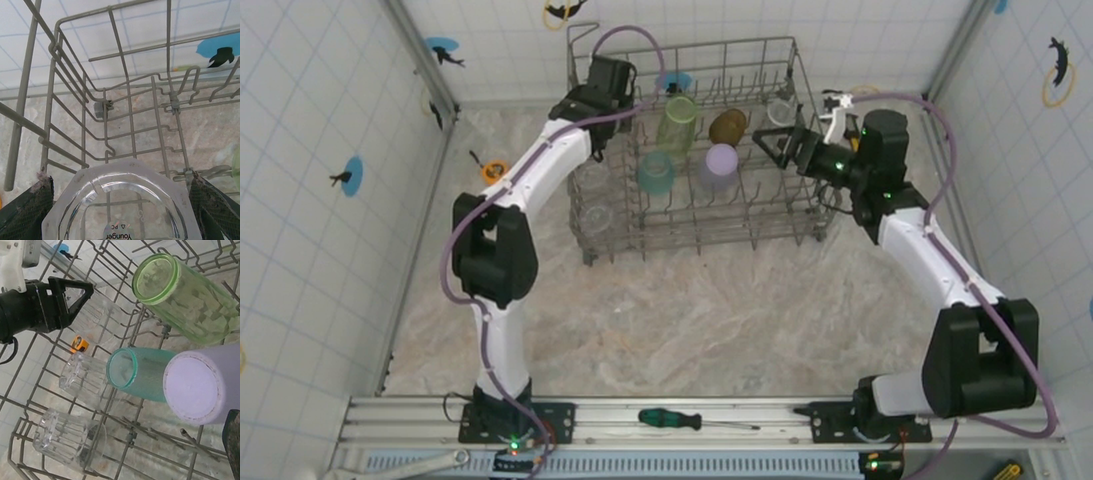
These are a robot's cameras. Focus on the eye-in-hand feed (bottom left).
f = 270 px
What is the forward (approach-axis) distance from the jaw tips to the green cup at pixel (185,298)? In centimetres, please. That'd be 21.1 cm.
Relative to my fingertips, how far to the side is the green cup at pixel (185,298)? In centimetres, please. Something like 10.2 cm right.
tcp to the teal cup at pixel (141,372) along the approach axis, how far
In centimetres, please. Around 20.0 cm to go.
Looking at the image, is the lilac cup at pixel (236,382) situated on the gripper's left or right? Right, judging by the image.
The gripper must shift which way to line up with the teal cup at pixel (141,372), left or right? Going by the photo, right.
